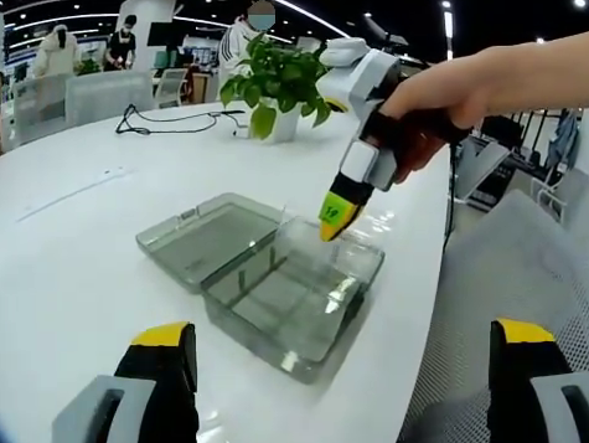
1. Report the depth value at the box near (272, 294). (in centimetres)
26.2 centimetres.
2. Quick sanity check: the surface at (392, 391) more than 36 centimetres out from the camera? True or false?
False.
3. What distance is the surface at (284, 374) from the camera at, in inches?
7.4 inches.
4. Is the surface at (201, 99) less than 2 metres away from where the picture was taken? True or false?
False.
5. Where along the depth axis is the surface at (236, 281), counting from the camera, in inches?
9.7 inches.
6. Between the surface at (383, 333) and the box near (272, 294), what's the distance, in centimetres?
12.0 centimetres.
